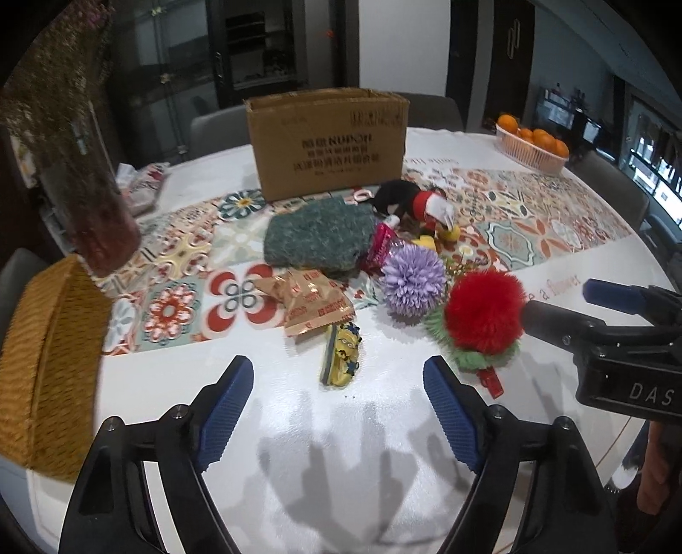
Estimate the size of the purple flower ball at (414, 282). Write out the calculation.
True size ≈ 6.2 cm
Endpoints: (413, 244), (415, 316)
Size in pixels = sqrt((415 - 413)^2 + (316 - 244)^2) = 72 px
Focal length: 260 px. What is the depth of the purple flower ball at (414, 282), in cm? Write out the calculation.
Distance = focal length * true size / size in pixels = 260 * 6.2 / 72 = 22.4 cm
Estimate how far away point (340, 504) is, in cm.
14.3
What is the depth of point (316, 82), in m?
1.272
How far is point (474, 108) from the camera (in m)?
2.166
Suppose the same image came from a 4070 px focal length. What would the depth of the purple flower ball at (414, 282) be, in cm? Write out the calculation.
Distance = focal length * true size / size in pixels = 4070 * 6.2 / 72 = 350.5 cm
